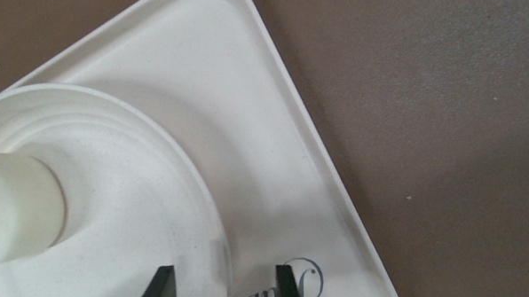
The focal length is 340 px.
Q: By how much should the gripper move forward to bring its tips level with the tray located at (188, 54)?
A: 0.032 metres
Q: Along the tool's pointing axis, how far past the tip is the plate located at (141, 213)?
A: 0.030 metres
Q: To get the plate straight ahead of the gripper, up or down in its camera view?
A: up
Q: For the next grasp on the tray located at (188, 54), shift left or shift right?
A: left
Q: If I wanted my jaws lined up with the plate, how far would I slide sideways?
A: left by 0.048 metres
